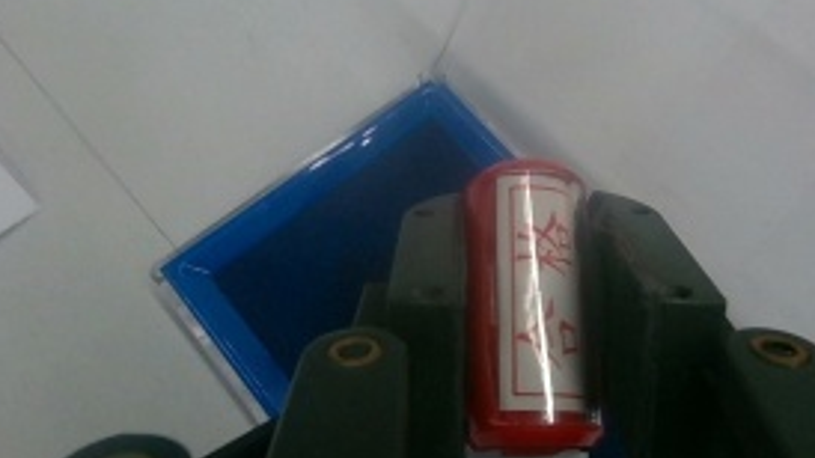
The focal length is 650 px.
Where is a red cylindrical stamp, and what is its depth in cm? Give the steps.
Position in the image: (533, 405)
Opposite edges: (517, 161), (536, 452)
Apparent size = √((536 - 517)² + (452 - 161)²) = 292 px
Actual size ≈ 4.1 cm
Distance = focal length × actual size / apparent size = 650 × 4.1 / 292 = 9.1 cm
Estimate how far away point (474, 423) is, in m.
0.09
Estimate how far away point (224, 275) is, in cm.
14.7
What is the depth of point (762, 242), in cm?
17.8
